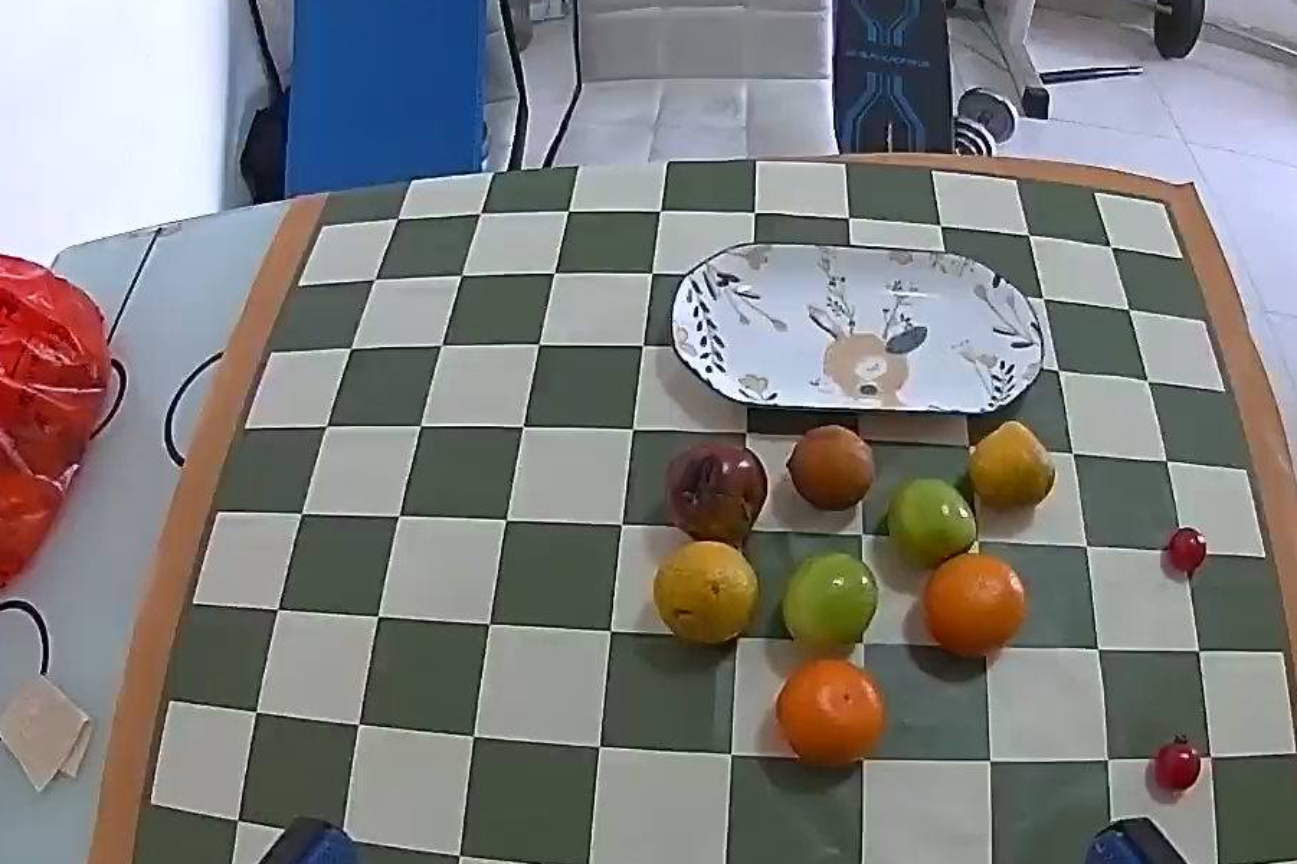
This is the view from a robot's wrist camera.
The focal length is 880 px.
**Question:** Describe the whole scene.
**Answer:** A table with a green and cream checkered covering holds a decorated plate and a group of red, orange, yellow and green fruits, with two small red items off to the right. A red plastic bag sits at the left side. Behind the table are a pale padded seat, a blue panel and some exercise weights on a tiled floor.

**Question:** How much distance separates the camera from the big tabletop at (x=451, y=742), in inches?
**Answer:** 20.9 inches

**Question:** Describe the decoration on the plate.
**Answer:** The white plate has a brown animal face with long ears in the middle, surrounded by sprigs of leaves and flowers.

**Question:** Judging by the image, how wide do you think the dark red apple at (x=713, y=487) is, in inches?
**Answer:** 2.5 inches

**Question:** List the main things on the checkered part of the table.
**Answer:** An oval plate, assorted round fruits, and two small red items

